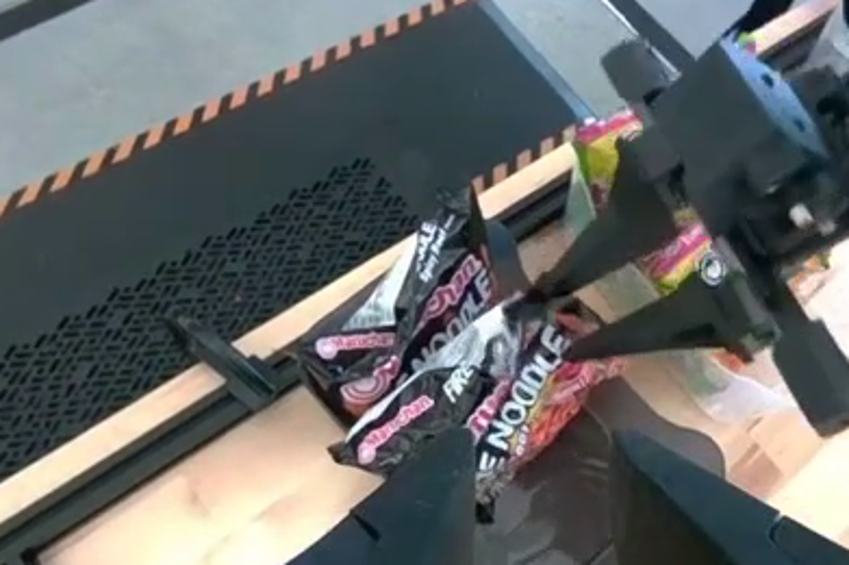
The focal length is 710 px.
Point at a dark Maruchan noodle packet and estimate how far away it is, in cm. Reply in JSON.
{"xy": [361, 355], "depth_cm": 34.1}
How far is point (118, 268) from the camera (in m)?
1.272
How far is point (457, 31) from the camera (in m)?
1.564
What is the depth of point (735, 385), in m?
0.442
